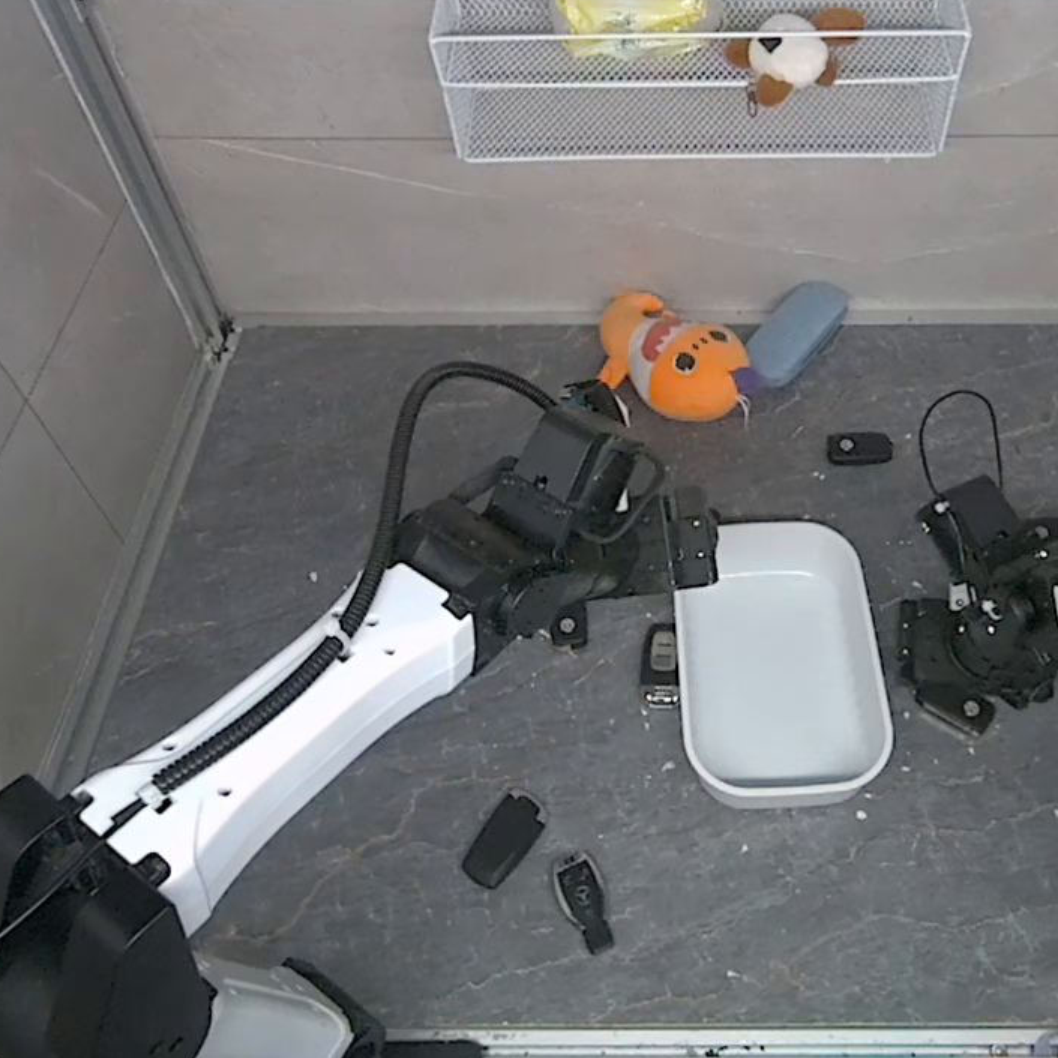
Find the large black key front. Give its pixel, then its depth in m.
(507, 835), 0.866 m
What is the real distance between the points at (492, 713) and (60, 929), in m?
0.493
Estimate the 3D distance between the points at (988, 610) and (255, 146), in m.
0.833
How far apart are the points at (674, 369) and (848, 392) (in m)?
0.207
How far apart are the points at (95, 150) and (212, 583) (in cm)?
43.1
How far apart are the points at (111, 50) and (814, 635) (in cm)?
83.8
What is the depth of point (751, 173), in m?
1.118
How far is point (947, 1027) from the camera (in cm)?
78.6
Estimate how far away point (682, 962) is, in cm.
81.1
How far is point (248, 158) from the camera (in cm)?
111.1
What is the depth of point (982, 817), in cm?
88.0
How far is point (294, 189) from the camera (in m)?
1.131
